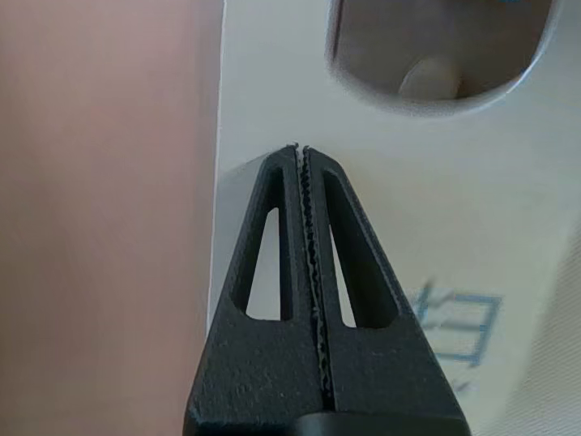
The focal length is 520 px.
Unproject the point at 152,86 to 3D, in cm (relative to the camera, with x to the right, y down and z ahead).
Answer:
(-7.9, -7.5, 28.9)

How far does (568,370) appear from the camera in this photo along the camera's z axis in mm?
195

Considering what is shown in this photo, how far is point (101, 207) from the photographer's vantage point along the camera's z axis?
34.3 cm

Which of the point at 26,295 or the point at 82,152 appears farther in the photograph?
the point at 26,295

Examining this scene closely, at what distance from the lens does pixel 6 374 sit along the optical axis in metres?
0.485

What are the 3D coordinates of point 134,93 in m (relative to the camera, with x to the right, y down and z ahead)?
(-0.092, -0.073, 0.297)

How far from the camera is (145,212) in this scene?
32.6cm

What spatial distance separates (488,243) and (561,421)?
0.260 feet

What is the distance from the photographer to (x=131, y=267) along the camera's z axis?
1.146 feet

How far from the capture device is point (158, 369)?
0.372 metres

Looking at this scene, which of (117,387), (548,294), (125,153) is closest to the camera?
(548,294)

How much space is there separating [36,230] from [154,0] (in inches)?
8.40

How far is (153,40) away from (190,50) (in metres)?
0.026

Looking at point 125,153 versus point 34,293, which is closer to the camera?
point 125,153

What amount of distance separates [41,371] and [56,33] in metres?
0.299

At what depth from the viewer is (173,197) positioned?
0.310 metres

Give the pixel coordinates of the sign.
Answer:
[458,166]

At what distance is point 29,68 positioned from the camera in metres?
0.331
